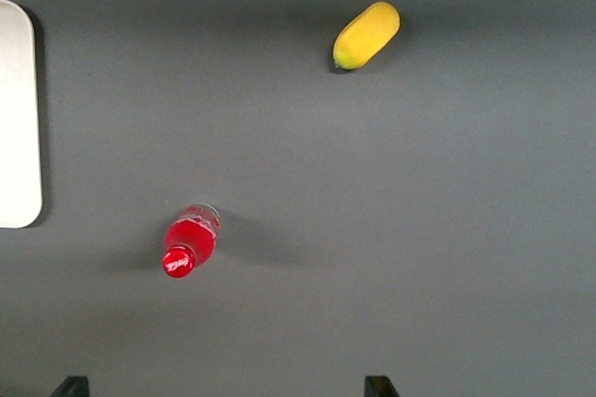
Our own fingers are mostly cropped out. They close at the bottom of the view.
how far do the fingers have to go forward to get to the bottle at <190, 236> Moving straight along its axis, the tool tip reaches the level of the bottle at <190, 236> after 30 centimetres.
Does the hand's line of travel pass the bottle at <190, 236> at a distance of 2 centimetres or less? nope
